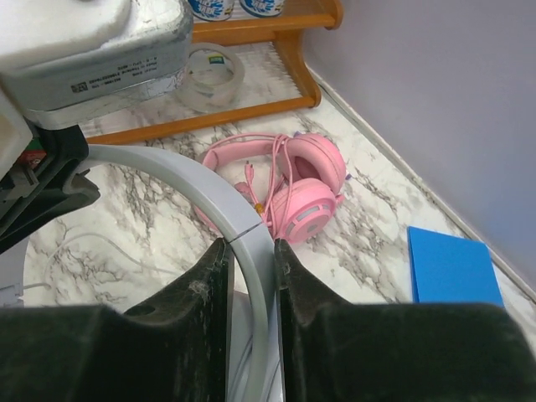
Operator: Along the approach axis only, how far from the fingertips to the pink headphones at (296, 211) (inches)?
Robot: 7.0
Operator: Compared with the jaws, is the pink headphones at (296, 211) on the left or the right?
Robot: right
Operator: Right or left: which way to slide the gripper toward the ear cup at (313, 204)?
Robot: right
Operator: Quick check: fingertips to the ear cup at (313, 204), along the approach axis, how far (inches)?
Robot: 7.4
